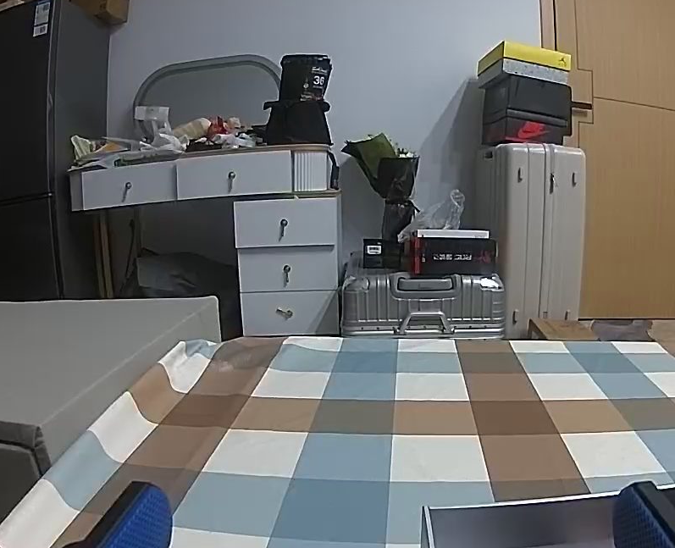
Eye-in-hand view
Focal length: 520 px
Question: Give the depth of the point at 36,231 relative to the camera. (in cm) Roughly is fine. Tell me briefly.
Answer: The distance from the camera to the point at 36,231 is 169 cm.

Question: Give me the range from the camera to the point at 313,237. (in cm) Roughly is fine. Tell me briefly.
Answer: Relative to the camera, the point at 313,237 sits at a depth of 170 cm.

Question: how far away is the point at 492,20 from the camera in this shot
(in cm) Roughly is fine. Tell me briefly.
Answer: The point at 492,20 lies at roughly 195 cm from the camera.

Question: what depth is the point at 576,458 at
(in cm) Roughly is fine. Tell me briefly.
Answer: The camera sees the point at 576,458 at a depth of 31 cm.

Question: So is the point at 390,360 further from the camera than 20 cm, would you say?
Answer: Yes.

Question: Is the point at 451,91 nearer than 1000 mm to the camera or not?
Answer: No.

